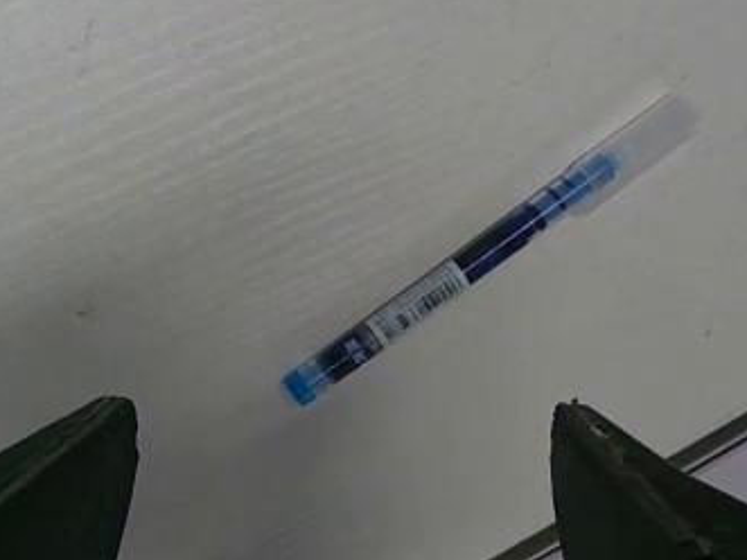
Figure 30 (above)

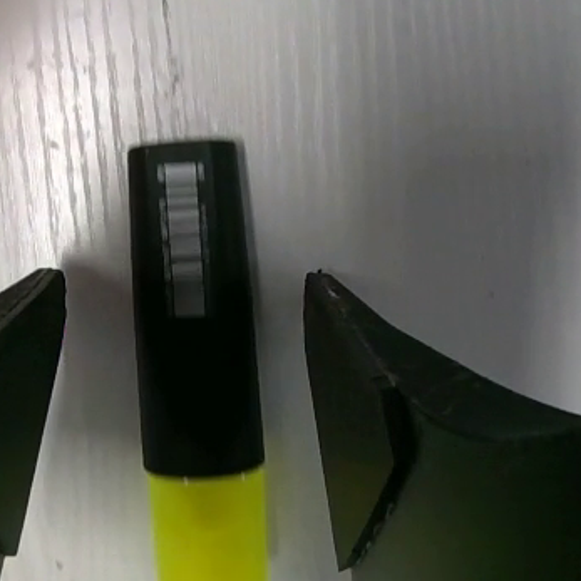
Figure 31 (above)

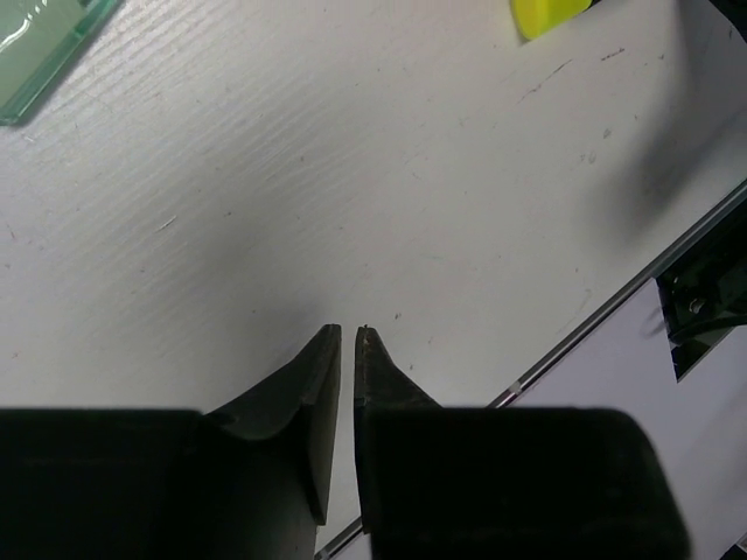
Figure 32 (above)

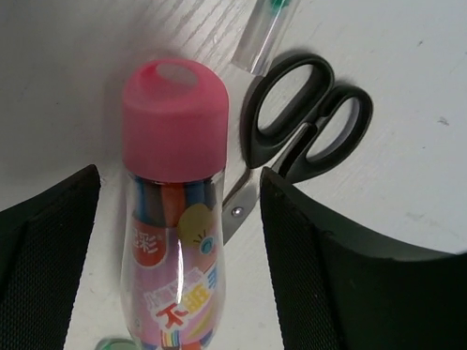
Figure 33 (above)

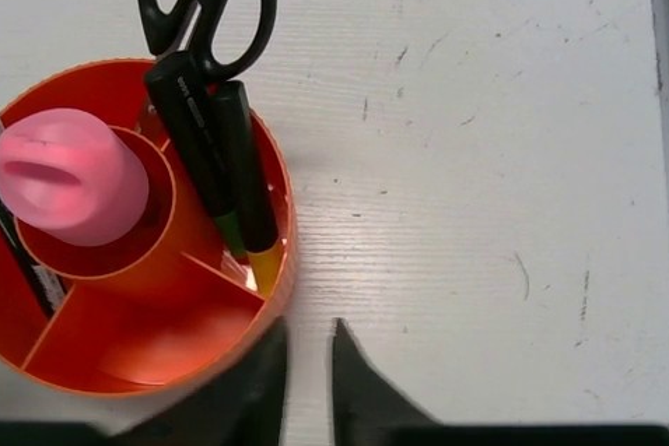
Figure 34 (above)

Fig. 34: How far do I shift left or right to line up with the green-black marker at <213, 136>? Roughly 4.5 centimetres to the left for the green-black marker at <213, 136>.
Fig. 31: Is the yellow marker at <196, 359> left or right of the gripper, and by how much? It's 0.4 centimetres to the right.
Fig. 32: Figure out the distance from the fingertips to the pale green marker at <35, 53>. 13.1 centimetres.
